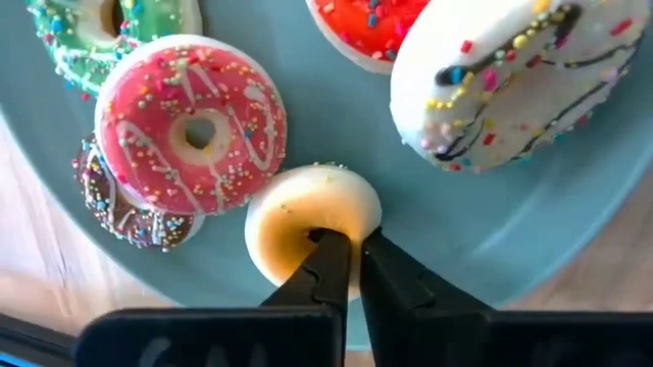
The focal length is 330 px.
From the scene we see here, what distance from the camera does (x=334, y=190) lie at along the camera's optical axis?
95mm

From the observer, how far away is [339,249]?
0.280ft

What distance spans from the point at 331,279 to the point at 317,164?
0.05 meters

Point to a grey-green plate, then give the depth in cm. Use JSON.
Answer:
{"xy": [337, 128], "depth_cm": 10.2}

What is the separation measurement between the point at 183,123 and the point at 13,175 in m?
0.12

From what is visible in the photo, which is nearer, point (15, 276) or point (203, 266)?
point (203, 266)

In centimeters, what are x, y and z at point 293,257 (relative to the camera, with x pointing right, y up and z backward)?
(-1.1, -2.2, -10.3)

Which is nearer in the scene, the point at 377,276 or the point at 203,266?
the point at 377,276

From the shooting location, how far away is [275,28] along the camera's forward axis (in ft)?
0.31

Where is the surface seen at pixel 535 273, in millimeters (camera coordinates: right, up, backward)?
(61, -26, -97)

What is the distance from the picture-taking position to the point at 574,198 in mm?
90

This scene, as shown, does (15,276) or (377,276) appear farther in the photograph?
(15,276)

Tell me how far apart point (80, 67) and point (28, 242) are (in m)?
0.12

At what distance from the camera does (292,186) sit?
9.6 centimetres

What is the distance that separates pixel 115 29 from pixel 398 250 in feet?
0.35

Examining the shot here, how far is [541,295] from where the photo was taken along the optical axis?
111 mm

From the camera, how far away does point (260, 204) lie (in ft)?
0.33

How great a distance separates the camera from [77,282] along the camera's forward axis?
165mm
